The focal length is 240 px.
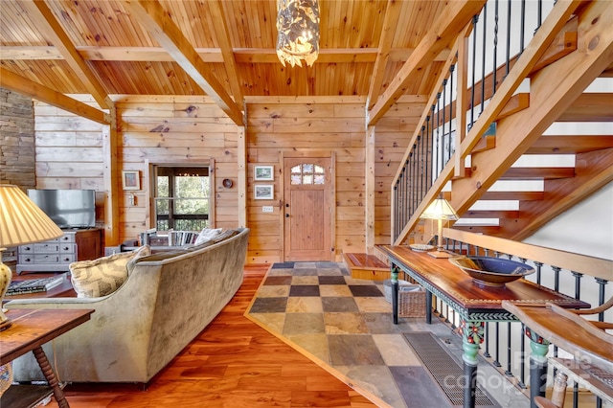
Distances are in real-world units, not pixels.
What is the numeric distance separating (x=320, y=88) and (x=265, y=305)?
142 inches

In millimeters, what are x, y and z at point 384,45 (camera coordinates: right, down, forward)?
(1021, -2072, 3156)

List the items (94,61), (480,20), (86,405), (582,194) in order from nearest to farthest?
(86,405) → (582,194) → (480,20) → (94,61)

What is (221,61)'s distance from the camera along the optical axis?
3760mm

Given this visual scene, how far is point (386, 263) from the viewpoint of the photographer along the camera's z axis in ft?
12.6

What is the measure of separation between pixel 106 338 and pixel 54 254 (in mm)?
3542

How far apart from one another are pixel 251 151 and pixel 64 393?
3.67 m

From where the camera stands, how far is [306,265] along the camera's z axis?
4.27m

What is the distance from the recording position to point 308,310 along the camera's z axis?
2.59 meters

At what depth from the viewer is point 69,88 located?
4.27 meters

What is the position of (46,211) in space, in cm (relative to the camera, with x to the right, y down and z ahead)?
(-433, 12, 402)

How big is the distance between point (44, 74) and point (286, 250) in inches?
199

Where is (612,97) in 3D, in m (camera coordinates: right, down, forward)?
(1.75, -0.61, 1.38)

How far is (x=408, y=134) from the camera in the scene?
4.41m

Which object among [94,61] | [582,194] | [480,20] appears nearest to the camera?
[582,194]

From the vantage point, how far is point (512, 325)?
288 centimetres

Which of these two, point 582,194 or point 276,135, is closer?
point 582,194

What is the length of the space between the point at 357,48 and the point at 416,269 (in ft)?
11.4

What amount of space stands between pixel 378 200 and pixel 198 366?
3.66 meters

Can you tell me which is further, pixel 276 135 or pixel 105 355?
pixel 276 135

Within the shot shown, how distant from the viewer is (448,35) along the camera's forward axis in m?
2.03

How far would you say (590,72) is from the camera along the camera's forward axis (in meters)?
1.14

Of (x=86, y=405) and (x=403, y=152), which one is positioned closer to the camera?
(x=86, y=405)
